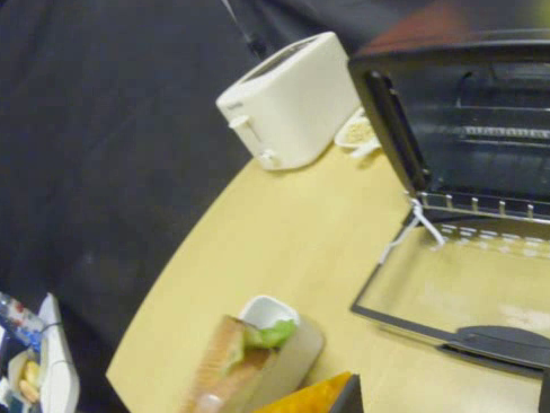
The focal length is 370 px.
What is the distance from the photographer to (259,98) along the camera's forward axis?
1.526 feet

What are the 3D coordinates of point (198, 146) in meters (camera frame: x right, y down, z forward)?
(-0.214, -0.179, 0.963)

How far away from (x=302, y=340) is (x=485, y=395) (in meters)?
0.150

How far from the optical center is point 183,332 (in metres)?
0.430

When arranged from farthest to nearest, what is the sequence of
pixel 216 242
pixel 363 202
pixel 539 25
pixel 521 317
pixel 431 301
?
pixel 216 242
pixel 363 202
pixel 431 301
pixel 521 317
pixel 539 25

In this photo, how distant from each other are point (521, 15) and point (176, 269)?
0.535m

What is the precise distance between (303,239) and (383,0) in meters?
0.586

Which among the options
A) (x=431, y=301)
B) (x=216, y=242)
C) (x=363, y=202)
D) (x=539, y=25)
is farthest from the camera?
(x=216, y=242)

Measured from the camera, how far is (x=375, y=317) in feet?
0.902

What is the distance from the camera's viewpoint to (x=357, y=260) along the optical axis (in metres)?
0.357

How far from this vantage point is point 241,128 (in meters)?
0.504

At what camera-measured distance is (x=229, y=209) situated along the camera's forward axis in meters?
0.587

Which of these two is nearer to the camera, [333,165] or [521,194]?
[521,194]

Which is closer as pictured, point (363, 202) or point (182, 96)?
point (363, 202)

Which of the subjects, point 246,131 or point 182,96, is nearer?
point 246,131

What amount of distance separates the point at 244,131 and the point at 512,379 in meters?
0.461

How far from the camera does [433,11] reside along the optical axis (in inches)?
10.23

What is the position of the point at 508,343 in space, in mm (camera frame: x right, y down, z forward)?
(152, 109, 197)

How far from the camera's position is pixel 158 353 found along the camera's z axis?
0.436 m

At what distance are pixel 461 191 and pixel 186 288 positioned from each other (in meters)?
0.377

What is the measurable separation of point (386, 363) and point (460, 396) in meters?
0.067

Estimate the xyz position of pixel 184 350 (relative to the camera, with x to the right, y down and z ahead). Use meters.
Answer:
(-0.125, 0.180, 0.404)

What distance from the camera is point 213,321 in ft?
1.339
